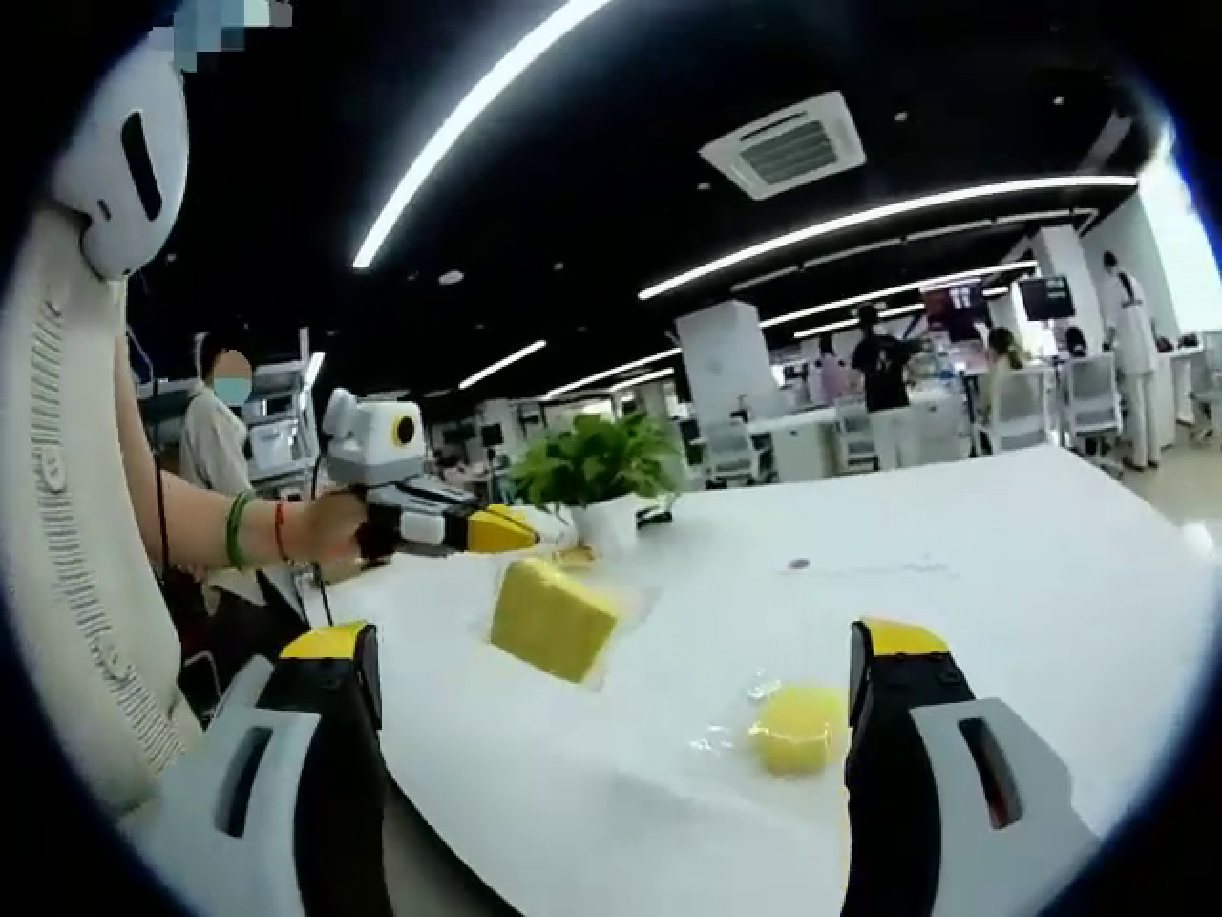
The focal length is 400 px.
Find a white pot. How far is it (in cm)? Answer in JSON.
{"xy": [604, 524], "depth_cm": 86.7}
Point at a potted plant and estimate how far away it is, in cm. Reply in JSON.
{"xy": [587, 469], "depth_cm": 78.2}
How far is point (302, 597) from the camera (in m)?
0.920
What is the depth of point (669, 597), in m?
0.609
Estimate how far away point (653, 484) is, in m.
0.908
